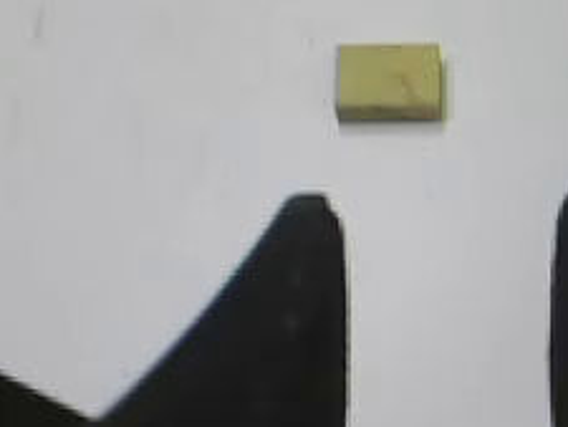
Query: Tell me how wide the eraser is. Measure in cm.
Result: About 3.2 cm
